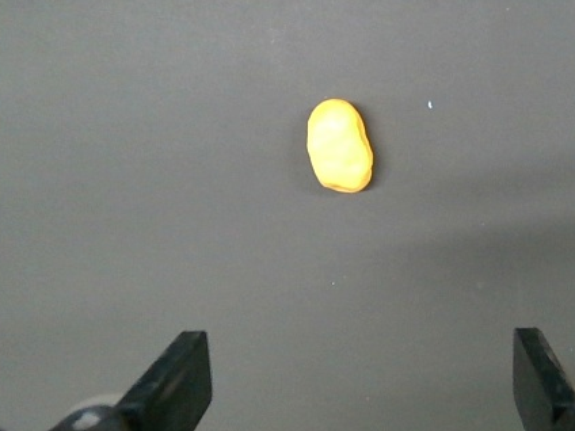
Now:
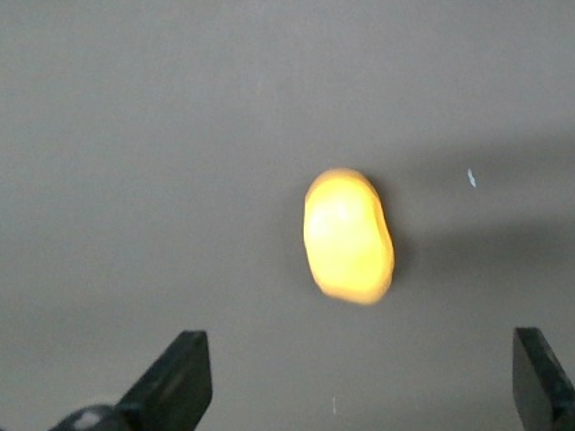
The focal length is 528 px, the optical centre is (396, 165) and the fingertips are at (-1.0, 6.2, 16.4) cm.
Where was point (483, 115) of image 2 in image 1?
[437, 58]
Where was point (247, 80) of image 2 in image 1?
[263, 36]
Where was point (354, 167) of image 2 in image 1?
[344, 98]
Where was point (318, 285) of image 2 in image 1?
[318, 182]
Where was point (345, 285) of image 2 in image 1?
[338, 182]
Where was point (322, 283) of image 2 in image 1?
[321, 180]
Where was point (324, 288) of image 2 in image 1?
[324, 183]
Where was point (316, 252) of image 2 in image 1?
[317, 157]
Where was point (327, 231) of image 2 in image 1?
[325, 140]
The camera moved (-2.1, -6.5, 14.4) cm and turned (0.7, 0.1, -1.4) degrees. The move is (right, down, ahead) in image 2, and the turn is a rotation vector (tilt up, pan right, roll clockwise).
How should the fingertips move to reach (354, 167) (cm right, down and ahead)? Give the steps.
In image 1: (344, 98)
Lens distortion: small
Corrected for the turn = (344, 98) rotated by (-0.7, -0.1, 1.4) degrees = (345, 103)
Shift in y = 103 − 167 = -64 px
Pixels from centre = 103 − 165 = -62 px
Depth = (focal length × move down − pixels from centre × move ahead) ÷ shift = (528 × (-6.5) − (-62) × 14.4) ÷ (-64) = (-3432 − (-892.8)) ÷ (-64) = -2539.2 ÷ (-64) = 39.7 cm
Right of the camera = (x − centre x) × depth ÷ focal length = (354 − 396) × 39.7 ÷ 528 = -3.2 cm
Down from the camera = (y − centre y) × depth ÷ focal length = (167 − 165) × 39.7 ÷ 528 = 0.2 cm
From the fingertips = (right, down, depth) − fingertips = (-3.2, 0.2, 39.7) − (-1.0, 6.2, 16.4) = (-2.2, -6.0, 23.3) cm
If I closed now, would that point be between the fingertips? no
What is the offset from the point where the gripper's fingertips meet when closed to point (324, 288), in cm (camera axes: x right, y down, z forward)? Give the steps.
In image 1: (324, 183)
Lens distortion: small
Corrected for the turn = (324, 183) rotated by (-0.7, -0.1, 1.4) degrees = (323, 188)
Shift in y = 188 − 288 = -100 px
Pixels from centre = 188 − 165 = 23 px
Depth = (focal length × move down − pixels from centre × move ahead) ÷ shift = (528 × (-6.5) − 23 × 14.4) ÷ (-100) = (-3432 − 331.2) ÷ (-100) = -3763.2 ÷ (-100) = 37.6 cm
Right of the camera = (x − centre x) × depth ÷ focal length = (324 − 396) × 37.6 ÷ 528 = -5.1 cm
Down from the camera = (y − centre y) × depth ÷ focal length = (288 − 165) × 37.6 ÷ 528 = 8.8 cm
From the fingertips = (right, down, depth) − fingertips = (-5.1, 8.8, 37.6) − (-1.0, 6.2, 16.4) = (-4.1, 2.6, 21.2) cm
If I closed now, would that point be between the fingertips? no
